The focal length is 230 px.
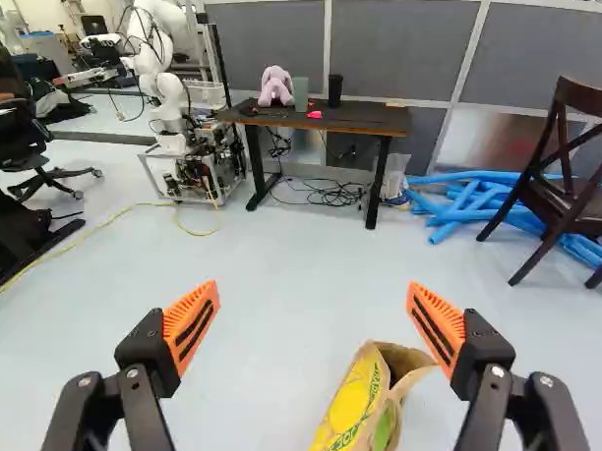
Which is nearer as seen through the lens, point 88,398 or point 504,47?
point 88,398

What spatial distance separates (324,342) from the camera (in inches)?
38.21

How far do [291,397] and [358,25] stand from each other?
199.7cm

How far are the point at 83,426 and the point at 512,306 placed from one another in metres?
1.506

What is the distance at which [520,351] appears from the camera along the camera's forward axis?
35.27 inches

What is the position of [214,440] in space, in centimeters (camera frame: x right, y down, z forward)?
(-27.9, 69.6, 73.0)

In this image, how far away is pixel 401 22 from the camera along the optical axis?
1.415 meters

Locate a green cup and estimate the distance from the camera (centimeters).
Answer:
(299, 95), 138.2 centimeters

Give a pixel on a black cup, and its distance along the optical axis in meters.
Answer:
(334, 89), 1.448 meters

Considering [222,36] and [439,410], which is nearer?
[439,410]

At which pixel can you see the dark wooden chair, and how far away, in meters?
[571, 181], 0.907 meters

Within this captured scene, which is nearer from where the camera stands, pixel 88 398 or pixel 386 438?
pixel 88 398

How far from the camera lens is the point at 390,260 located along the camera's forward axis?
1.325 m

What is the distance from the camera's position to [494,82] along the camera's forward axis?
145.2cm

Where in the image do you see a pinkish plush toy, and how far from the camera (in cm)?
[277, 87], 152.7 cm

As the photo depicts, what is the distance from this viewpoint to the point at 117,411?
10.7 cm

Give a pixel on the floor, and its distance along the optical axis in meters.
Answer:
(255, 248), 1.431 meters

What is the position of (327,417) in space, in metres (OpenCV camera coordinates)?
(0.084, 0.624, 0.729)

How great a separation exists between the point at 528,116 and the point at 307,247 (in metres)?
1.684

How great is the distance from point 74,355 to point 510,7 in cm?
271.0

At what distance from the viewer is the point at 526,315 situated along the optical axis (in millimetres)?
1015

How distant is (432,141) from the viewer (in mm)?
1740
